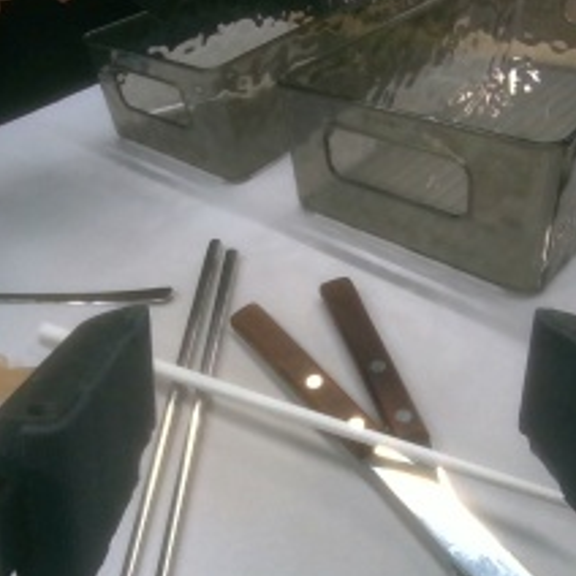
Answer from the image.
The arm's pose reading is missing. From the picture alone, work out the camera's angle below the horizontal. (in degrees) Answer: 39 degrees
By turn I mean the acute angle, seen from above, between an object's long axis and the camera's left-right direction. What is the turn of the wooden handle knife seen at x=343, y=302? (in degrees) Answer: 77 degrees
